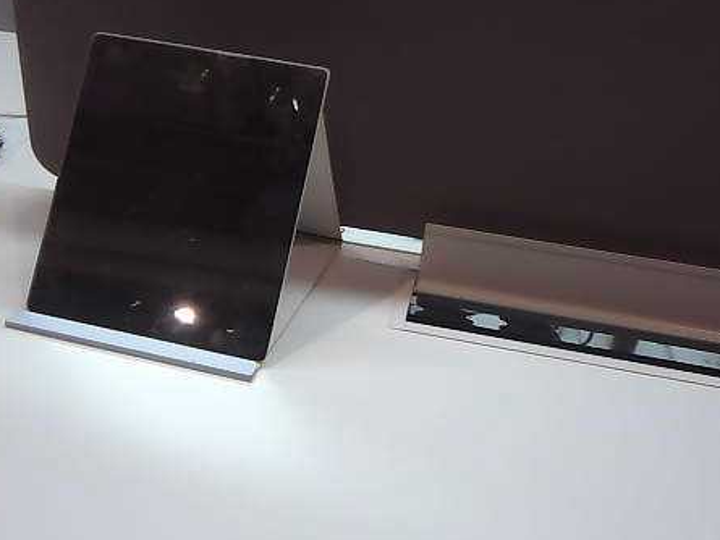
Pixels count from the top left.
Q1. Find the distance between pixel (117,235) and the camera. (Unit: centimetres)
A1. 58 cm.

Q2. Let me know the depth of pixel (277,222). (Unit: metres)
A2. 0.57 m.

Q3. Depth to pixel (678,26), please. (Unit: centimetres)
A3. 59 cm.

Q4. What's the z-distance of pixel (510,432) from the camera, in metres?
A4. 0.51 m.

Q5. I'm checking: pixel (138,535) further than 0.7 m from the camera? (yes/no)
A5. No.

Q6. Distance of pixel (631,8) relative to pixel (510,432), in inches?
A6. 14 in.

